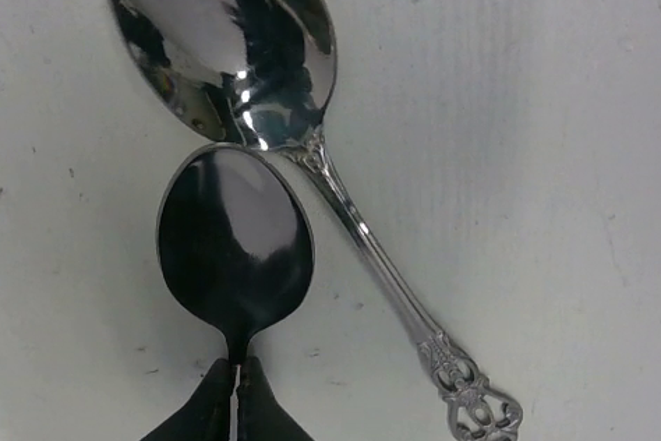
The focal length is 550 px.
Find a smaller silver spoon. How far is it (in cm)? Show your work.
Position in the image: (234, 247)
Edges: (175, 175), (291, 312)
Span in the image = sqrt((291 - 175)^2 + (312 - 175)^2) = 180 px
True span: about 4.3 cm
Depth = focal length * true span / span in the image = 550 * 4.3 / 180 = 13.1 cm
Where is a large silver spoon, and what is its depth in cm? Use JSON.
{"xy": [232, 39], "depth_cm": 10.4}
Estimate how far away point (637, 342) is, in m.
0.147
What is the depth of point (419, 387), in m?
0.155
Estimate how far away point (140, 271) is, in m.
0.134
